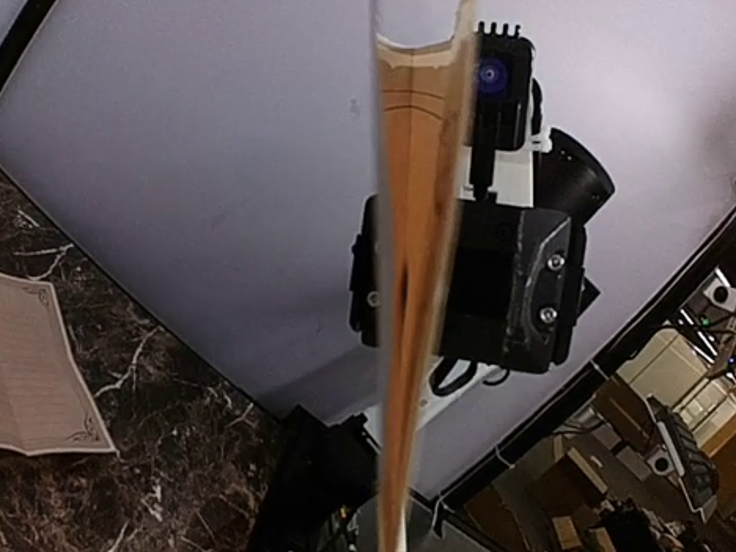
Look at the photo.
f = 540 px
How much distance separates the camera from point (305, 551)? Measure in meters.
0.55 m, roughly.
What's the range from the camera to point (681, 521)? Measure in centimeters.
332 cm or so.
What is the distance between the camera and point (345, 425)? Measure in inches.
Its depth is about 22 in.
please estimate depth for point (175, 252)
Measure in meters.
It's 0.76 m away.
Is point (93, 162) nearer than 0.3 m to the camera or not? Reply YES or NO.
NO
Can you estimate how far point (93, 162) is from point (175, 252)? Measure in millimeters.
192 mm
